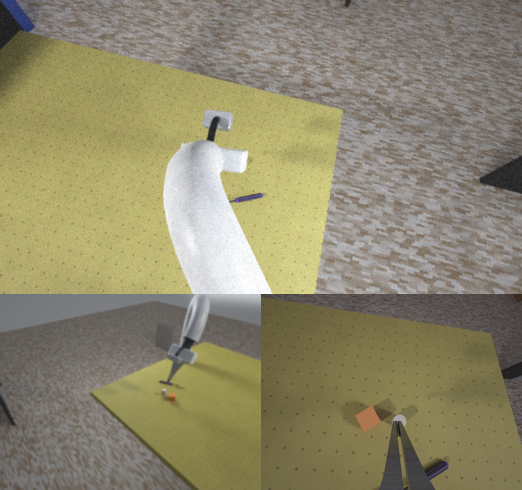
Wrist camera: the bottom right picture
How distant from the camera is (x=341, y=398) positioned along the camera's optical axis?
0.660 feet

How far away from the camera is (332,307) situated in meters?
1.390

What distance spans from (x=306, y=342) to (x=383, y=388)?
0.211 m

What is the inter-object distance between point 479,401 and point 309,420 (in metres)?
0.360

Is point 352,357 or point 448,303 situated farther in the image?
point 448,303

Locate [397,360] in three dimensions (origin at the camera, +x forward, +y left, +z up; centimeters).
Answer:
(24.0, -1.5, 7.5)

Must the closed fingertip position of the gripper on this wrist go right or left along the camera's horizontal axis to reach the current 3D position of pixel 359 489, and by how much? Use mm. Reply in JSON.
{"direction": "left", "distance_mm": 60}

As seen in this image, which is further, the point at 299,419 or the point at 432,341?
the point at 432,341

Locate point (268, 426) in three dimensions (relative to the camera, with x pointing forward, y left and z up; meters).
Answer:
(0.175, 0.217, -0.061)

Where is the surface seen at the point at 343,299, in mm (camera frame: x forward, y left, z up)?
(1456, 703, 1355)

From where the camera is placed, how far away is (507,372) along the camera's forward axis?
1166mm

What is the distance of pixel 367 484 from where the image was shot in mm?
165

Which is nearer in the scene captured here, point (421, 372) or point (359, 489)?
point (359, 489)

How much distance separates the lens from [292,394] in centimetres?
19.5

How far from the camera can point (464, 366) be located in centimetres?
25.4

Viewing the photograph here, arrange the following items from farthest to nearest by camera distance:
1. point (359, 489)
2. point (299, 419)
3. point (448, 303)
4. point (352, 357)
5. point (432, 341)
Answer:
point (448, 303), point (432, 341), point (352, 357), point (299, 419), point (359, 489)

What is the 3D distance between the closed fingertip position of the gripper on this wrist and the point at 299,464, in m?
0.183

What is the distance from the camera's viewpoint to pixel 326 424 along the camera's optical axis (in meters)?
0.185

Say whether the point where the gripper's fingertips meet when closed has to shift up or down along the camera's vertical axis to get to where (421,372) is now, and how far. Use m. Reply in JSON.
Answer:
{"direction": "up", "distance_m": 0.086}

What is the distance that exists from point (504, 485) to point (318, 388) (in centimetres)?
40.0

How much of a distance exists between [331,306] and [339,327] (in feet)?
5.579

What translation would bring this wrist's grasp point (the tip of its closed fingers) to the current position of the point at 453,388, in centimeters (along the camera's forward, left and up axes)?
(10.8, -14.0, 4.7)

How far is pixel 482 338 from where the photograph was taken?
29.0cm

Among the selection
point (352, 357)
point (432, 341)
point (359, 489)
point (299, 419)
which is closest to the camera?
point (359, 489)

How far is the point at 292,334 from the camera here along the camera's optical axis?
0.766 feet

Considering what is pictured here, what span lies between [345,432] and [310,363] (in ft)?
0.553

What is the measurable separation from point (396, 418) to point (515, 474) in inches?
10.13
